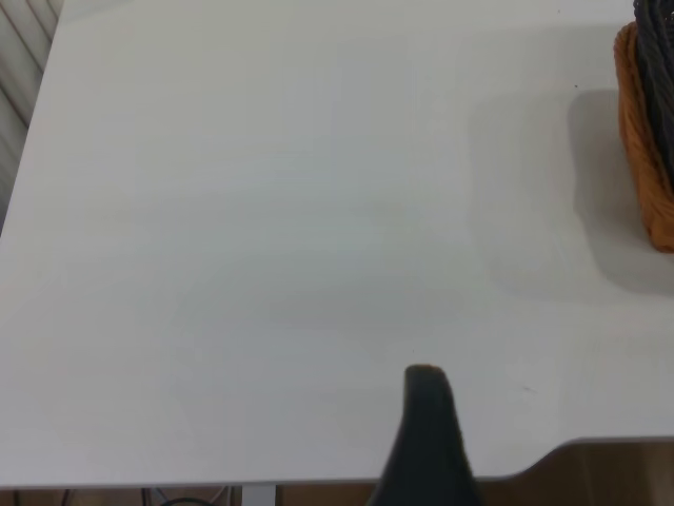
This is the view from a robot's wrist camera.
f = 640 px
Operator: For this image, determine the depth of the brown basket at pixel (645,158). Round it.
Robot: 47 cm
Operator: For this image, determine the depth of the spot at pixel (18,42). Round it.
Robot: 63 cm
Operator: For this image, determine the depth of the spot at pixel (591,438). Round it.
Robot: 46 cm
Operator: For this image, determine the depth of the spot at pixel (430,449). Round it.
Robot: 9 cm
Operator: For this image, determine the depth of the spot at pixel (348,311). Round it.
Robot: 50 cm
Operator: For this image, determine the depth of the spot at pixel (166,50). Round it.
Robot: 63 cm
